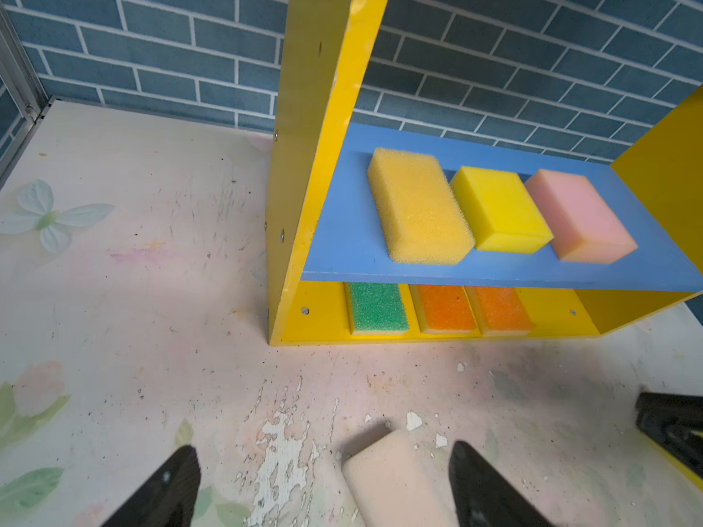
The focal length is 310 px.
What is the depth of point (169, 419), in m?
0.296
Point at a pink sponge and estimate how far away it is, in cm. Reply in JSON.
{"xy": [592, 237], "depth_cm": 29.8}
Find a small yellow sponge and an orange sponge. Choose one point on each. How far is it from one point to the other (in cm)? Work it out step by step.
Small yellow sponge: at (428, 235), depth ~ 25.1 cm
Orange sponge: at (443, 307), depth ~ 39.9 cm
Gap across the image ~ 9.8 cm
Depth gap = 39.9 - 25.1 = 14.8 cm
Total distance = sqrt(gap across the image**2 + depth gap**2) = sqrt(9.8**2 + 14.8**2) = 17.8 cm
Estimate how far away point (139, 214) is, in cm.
40.6
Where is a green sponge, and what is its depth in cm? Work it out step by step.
Pixel: (376, 311)
Edges: (348, 309), (404, 309)
Apparent size = 404 - 348 = 56 px
True size ~ 7.1 cm
Distance from the camera = focal length * true size / apparent size = 310 * 7.1 / 56 = 39.3 cm
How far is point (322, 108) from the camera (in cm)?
14.3
